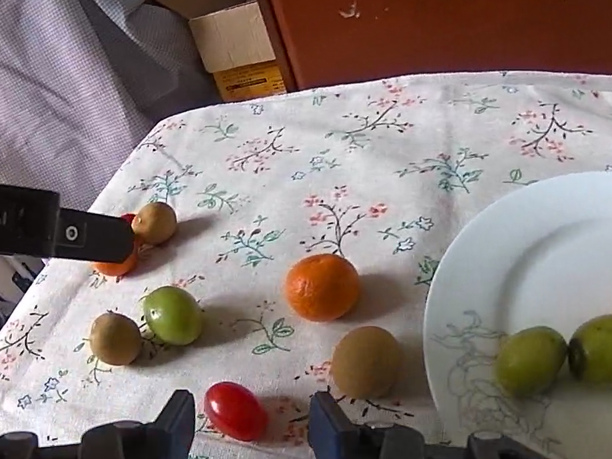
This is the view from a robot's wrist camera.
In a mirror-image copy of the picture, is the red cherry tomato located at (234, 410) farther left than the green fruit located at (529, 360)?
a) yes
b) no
b
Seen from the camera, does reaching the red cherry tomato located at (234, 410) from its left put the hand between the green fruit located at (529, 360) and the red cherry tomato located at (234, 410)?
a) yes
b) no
b
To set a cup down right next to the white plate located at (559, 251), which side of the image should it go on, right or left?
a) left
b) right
b
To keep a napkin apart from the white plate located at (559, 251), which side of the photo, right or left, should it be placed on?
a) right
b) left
b
